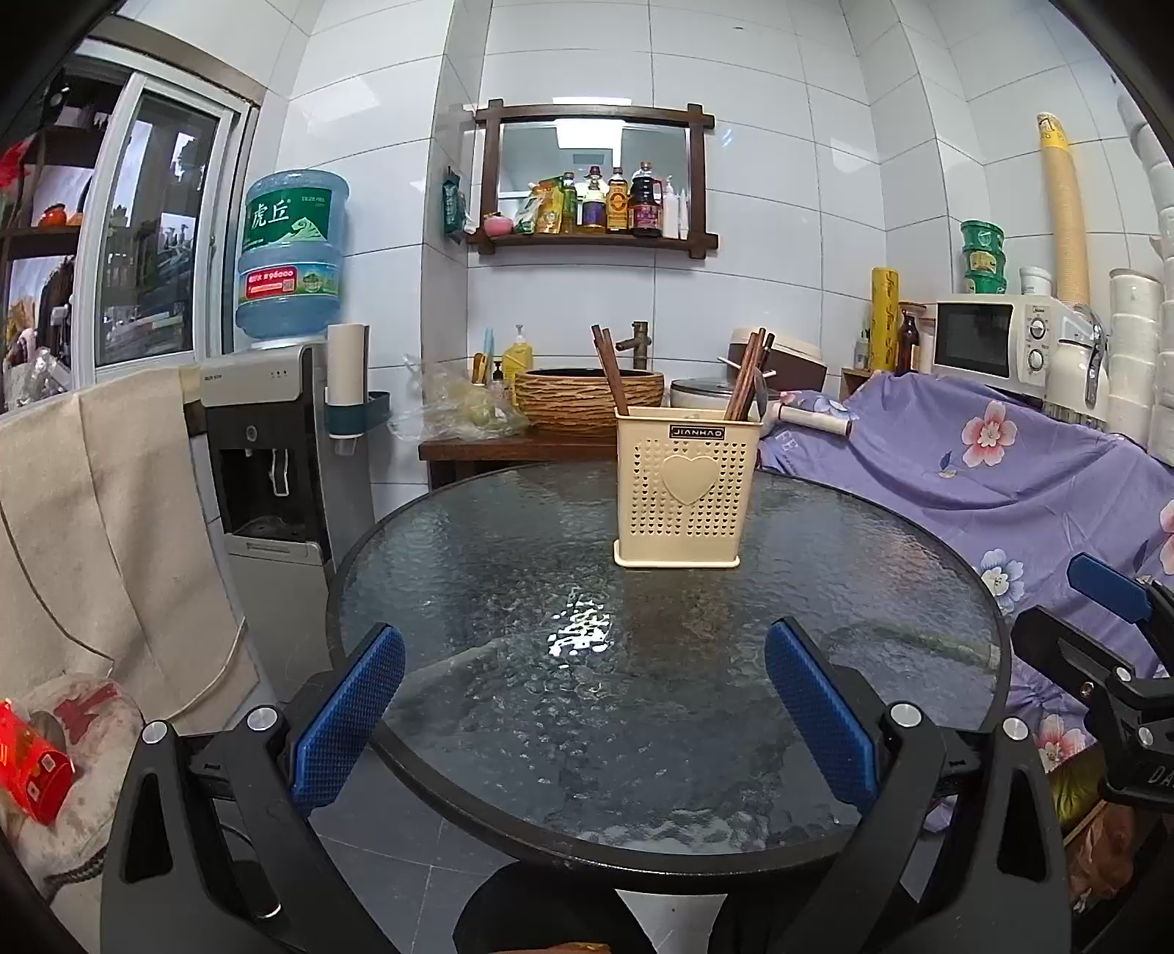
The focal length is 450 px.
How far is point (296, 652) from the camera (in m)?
0.92
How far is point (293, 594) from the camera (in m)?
0.87
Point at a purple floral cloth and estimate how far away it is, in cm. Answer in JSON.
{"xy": [943, 459], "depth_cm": 80.7}
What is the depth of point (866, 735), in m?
0.06
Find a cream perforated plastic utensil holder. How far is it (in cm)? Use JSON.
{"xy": [687, 465], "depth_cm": 42.1}
